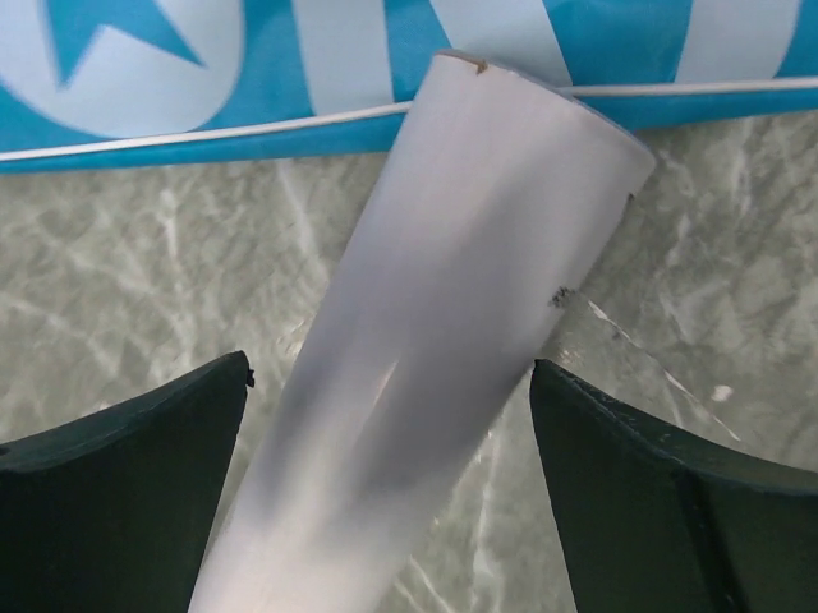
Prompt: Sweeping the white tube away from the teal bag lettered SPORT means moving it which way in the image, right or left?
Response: Right

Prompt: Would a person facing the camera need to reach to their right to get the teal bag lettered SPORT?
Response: Yes

